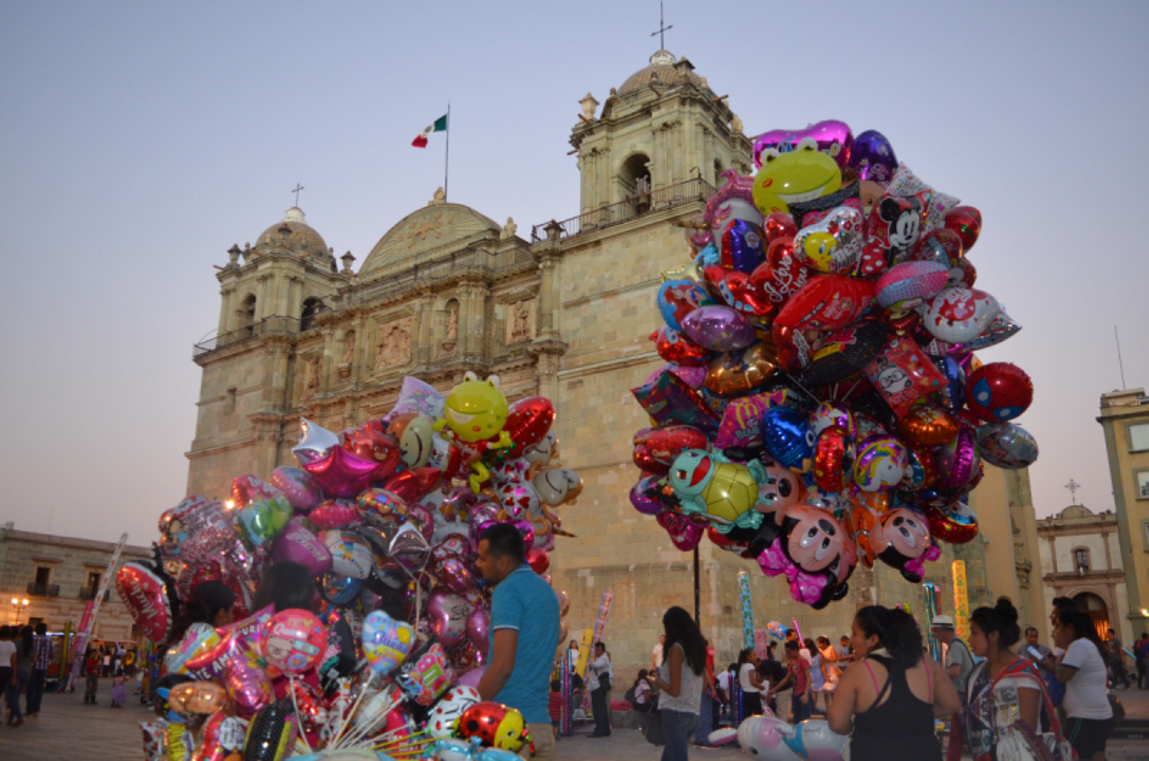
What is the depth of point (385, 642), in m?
4.672
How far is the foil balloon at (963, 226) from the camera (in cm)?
675.4
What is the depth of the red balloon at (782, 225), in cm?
642.2
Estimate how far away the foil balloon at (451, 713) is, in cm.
409.8
